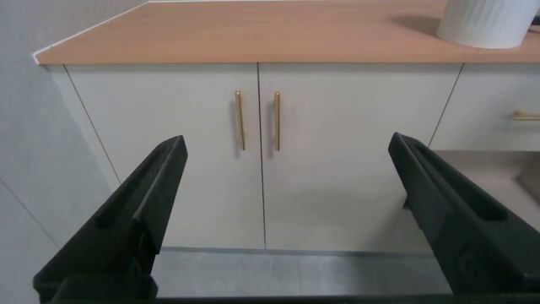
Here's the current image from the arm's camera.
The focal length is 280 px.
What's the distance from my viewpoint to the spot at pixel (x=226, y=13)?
approx. 0.793 m
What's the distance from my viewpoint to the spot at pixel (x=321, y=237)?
approx. 0.895 m
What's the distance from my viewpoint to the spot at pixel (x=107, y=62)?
approx. 0.546 m
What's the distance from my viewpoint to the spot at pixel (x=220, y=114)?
approx. 0.616 m
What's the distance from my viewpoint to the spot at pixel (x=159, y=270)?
approx. 1.001 m
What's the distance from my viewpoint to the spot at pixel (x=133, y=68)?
approx. 0.559 m
